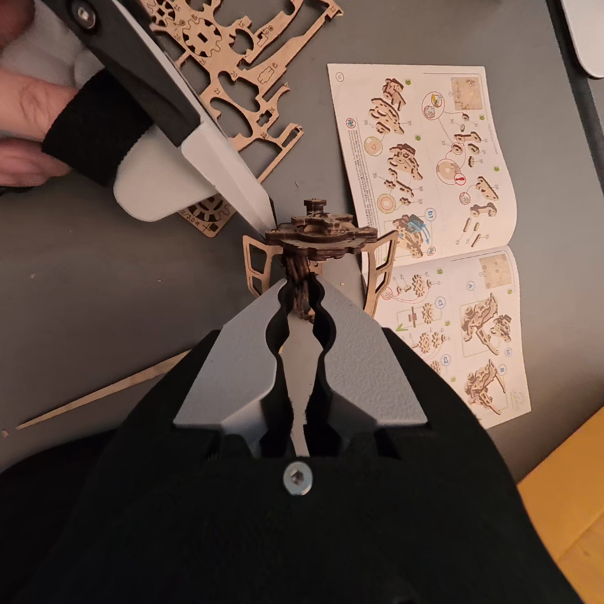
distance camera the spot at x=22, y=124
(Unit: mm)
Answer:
91
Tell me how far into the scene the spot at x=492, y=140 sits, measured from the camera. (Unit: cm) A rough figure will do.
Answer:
21
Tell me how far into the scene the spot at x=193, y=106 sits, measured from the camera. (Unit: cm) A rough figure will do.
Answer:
9
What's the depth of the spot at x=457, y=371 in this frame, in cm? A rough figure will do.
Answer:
21
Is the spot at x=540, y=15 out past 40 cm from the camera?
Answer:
No.
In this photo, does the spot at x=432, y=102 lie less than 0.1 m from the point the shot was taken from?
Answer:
No.
